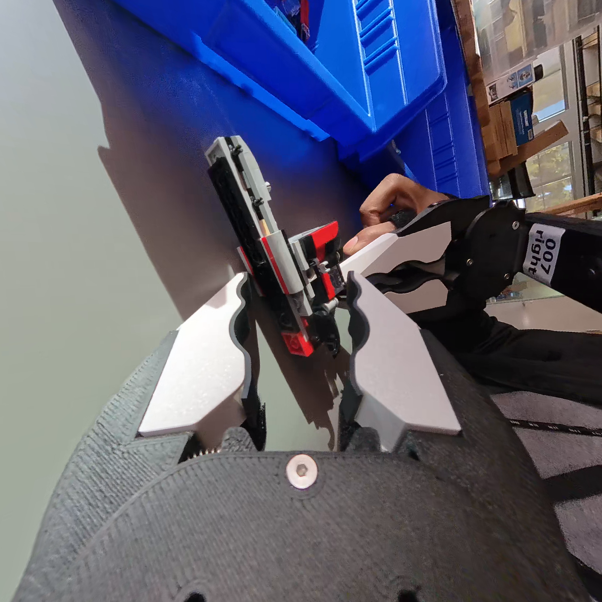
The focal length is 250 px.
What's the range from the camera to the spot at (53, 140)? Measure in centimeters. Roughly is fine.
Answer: Its depth is about 10 centimeters.
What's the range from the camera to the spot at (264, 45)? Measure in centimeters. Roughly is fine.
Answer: Its depth is about 13 centimeters.
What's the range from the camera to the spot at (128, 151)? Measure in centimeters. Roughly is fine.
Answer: Its depth is about 11 centimeters.
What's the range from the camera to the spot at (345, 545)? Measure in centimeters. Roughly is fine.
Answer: Its depth is about 4 centimeters.
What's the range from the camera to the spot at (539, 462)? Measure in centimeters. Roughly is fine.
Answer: Its depth is about 23 centimeters.
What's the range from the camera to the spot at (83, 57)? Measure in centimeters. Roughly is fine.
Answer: Its depth is about 11 centimeters.
